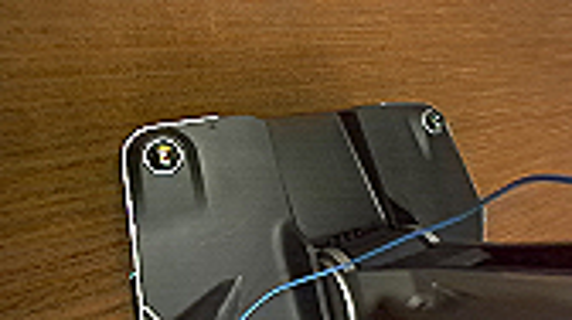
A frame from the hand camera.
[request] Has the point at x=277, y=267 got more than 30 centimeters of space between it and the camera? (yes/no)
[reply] Yes.
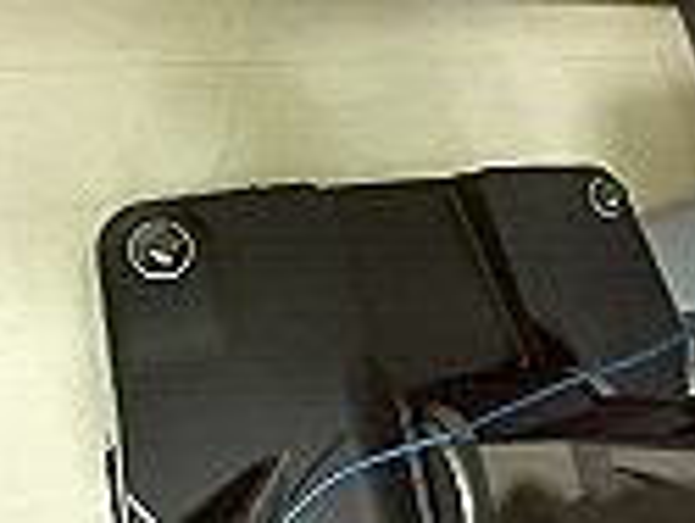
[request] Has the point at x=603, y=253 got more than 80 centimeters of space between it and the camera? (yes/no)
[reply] No.
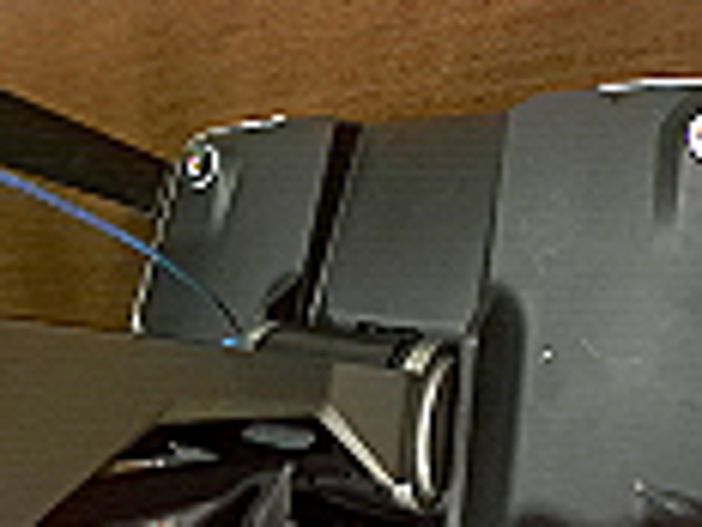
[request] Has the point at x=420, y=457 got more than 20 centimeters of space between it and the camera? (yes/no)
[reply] Yes.
